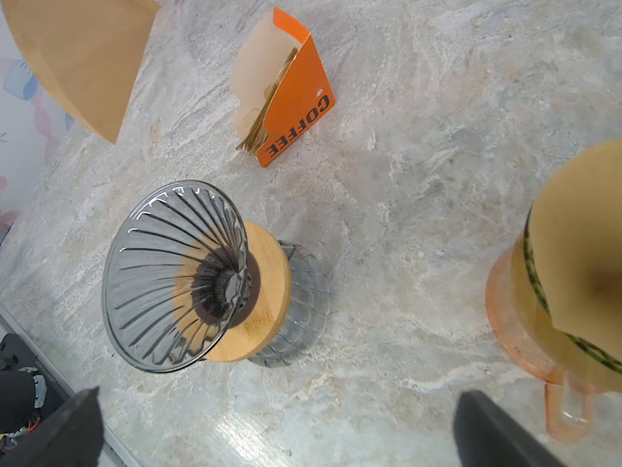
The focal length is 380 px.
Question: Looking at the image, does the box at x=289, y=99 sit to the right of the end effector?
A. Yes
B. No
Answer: A

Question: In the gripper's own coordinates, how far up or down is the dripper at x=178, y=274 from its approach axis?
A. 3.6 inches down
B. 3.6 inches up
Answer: A

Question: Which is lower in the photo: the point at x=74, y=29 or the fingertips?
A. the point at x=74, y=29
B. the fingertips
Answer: B

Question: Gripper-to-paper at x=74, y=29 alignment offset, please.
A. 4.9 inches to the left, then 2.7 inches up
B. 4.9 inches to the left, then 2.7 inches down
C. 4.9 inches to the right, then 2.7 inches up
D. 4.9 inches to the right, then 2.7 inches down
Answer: A

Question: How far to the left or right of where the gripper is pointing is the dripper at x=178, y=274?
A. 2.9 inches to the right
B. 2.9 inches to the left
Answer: B

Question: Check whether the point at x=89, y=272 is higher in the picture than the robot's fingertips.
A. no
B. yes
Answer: B

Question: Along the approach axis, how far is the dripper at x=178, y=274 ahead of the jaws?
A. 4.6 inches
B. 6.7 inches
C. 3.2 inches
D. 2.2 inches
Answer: B

